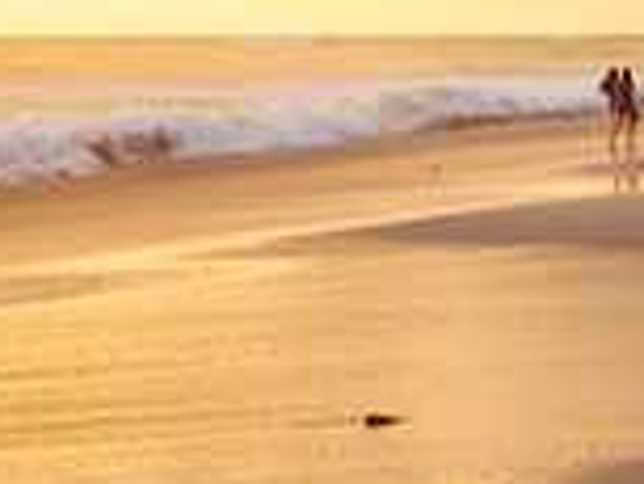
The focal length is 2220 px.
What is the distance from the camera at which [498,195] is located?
79.4ft

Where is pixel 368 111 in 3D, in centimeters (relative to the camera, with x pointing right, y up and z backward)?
(102, 281, -4772)

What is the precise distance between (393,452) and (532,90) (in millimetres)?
53554

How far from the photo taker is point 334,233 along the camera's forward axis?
64.9 ft

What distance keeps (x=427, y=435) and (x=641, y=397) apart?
4.07ft

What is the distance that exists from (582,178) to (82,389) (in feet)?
54.8

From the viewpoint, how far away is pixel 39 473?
8.45m

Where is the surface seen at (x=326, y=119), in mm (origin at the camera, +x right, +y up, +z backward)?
(105, 2480, -45050)

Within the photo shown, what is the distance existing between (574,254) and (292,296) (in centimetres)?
293

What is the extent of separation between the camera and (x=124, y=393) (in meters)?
10.4

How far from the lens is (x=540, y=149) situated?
35410mm

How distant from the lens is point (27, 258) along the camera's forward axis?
1854 centimetres

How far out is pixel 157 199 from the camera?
26.6 meters

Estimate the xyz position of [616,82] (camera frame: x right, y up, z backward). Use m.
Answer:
(4.61, 2.50, -34.43)

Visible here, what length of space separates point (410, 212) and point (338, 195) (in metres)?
3.76

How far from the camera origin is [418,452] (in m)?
8.48

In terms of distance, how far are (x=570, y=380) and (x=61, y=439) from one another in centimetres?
246

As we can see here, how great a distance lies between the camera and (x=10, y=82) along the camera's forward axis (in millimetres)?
80524
